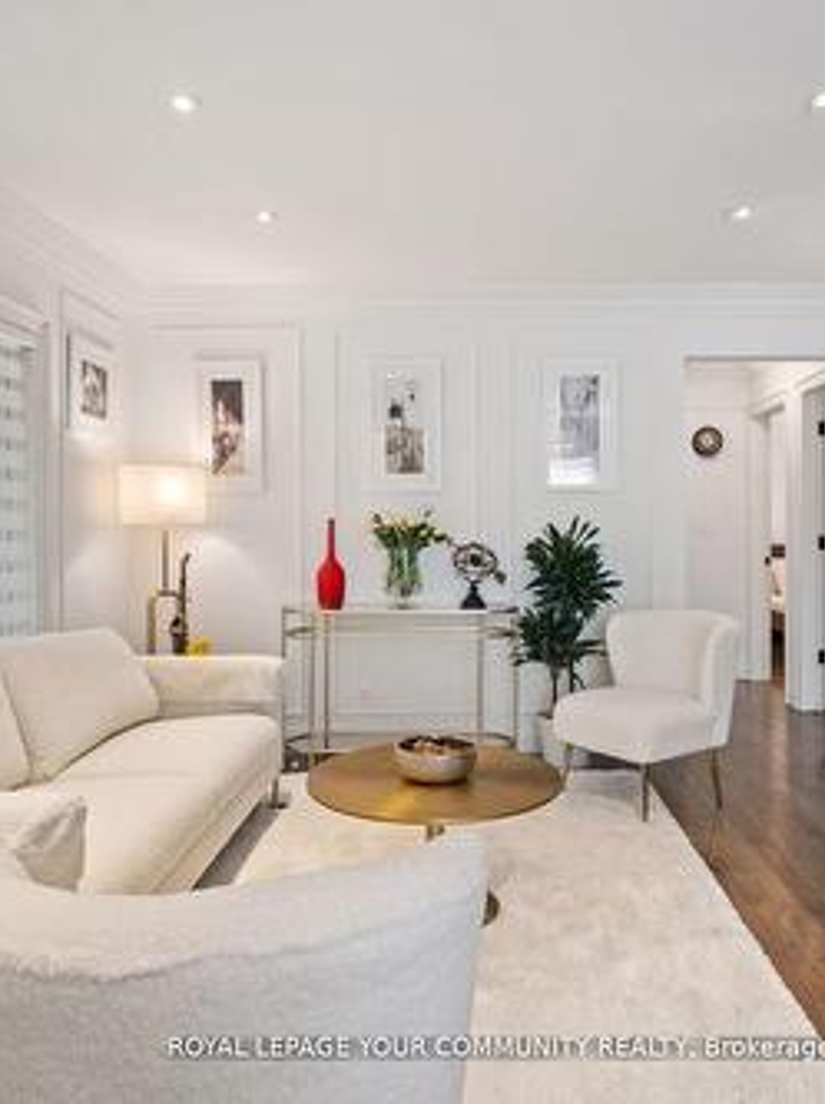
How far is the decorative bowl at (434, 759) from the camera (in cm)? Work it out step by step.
Edges: (394, 759), (476, 759)
True size ≈ 25.6 cm
Size in pixels = 476 - 394 = 82 px
Focal length ≈ 770 px
Depth = focal length * true size / size in pixels = 770 * 25.6 / 82 = 240.4 cm
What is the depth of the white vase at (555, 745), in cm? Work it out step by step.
Edges: (536, 716), (584, 767)
True size ≈ 36.5 cm
Size in pixels = sqrt((584 - 536)^2 + (767 - 716)^2) = 70 px
Depth = focal length * true size / size in pixels = 770 * 36.5 / 70 = 401.5 cm
